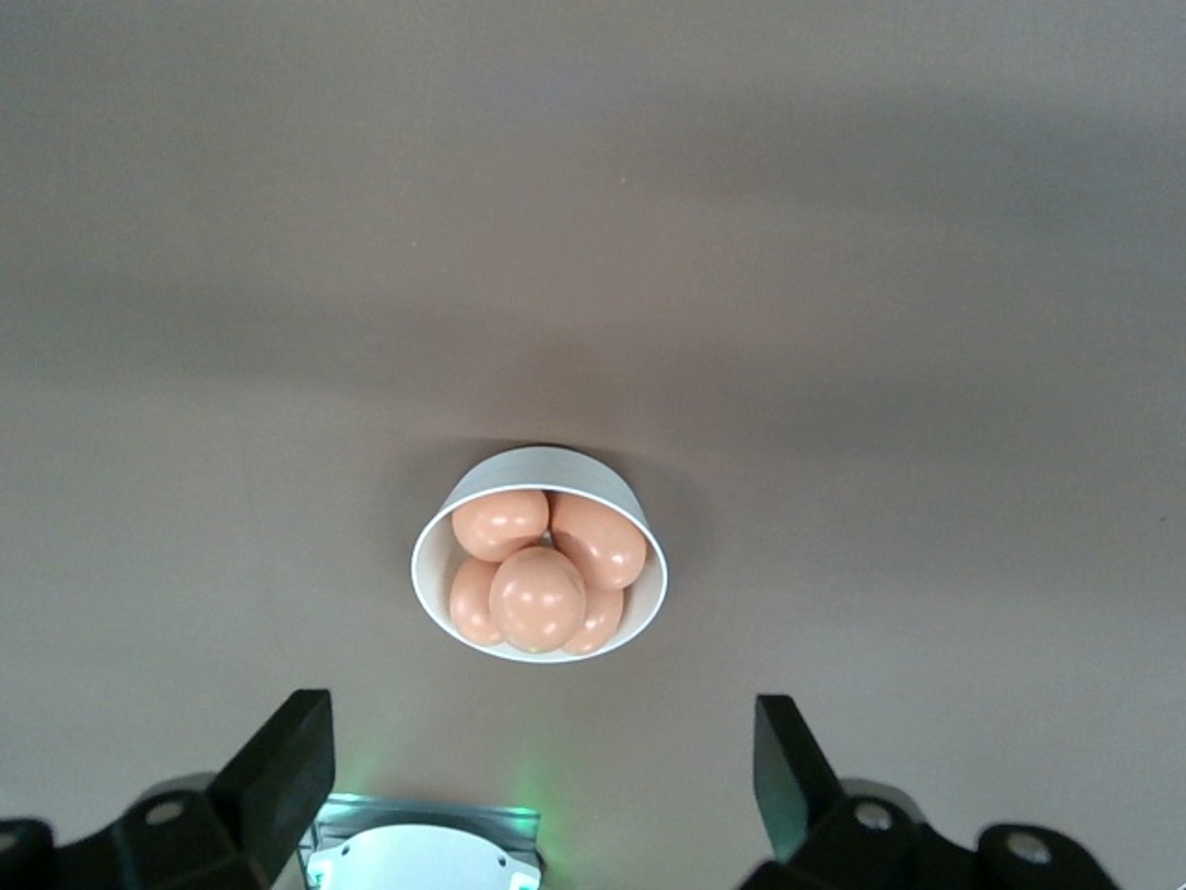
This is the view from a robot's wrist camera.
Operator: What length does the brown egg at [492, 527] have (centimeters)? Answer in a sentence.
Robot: End to end, the brown egg at [492, 527] spans about 4.2 cm.
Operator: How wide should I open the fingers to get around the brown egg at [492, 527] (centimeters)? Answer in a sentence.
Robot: In reality, the brown egg at [492, 527] is 2.8 cm wide.
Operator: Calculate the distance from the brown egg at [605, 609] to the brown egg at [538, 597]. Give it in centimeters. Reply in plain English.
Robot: Straight-line distance, the brown egg at [605, 609] to the brown egg at [538, 597]: 5.0 cm.
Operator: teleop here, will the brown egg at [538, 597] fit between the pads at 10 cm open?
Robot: yes
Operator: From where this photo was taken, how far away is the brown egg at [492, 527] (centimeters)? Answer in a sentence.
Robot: Measured from the camera, the brown egg at [492, 527] is 31.1 cm away.
